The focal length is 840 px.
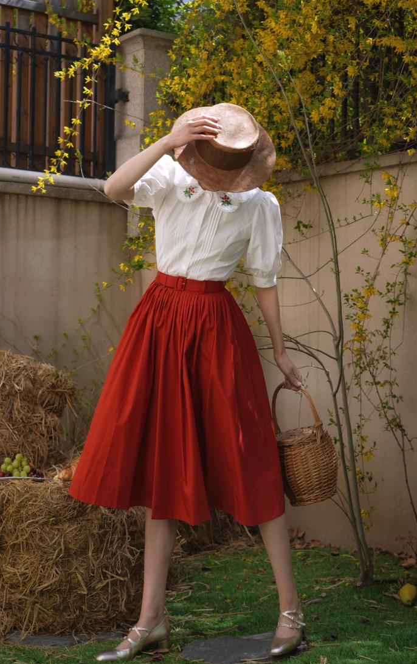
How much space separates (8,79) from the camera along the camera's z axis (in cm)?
503

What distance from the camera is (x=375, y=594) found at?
3643mm

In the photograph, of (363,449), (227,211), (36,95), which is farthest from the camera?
(36,95)

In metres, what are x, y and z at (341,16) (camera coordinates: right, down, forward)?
(0.62, -1.47, 3.95)

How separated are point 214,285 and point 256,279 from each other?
192mm

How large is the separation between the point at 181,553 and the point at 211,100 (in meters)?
2.51

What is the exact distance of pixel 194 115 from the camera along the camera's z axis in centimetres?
289

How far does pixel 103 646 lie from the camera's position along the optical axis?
3.07 m

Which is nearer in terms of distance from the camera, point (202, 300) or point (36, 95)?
point (202, 300)

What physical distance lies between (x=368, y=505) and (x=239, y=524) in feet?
2.97

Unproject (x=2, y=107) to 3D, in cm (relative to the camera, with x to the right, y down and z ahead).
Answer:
(-126, -137, 511)

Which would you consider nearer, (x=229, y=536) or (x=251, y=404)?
(x=251, y=404)

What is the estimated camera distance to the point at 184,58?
4.78m

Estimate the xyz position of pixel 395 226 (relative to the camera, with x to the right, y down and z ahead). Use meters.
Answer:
(0.89, -0.50, 4.01)

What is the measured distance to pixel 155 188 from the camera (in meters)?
2.92

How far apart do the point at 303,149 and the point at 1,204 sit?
187cm

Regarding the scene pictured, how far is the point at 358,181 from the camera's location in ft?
13.8

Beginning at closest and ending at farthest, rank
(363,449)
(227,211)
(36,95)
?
(227,211) → (363,449) → (36,95)

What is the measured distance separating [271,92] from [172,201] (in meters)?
1.36

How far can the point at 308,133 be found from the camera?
3645 mm

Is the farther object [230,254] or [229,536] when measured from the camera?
[229,536]

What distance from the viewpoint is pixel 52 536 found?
3245mm

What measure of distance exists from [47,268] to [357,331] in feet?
6.60
